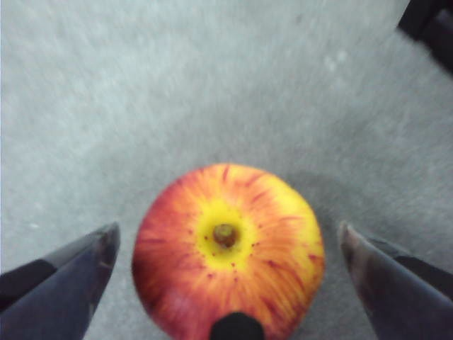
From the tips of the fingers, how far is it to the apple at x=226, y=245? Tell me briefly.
Measured at the fingertips, my distance to the apple at x=226, y=245 is 1.2 in.
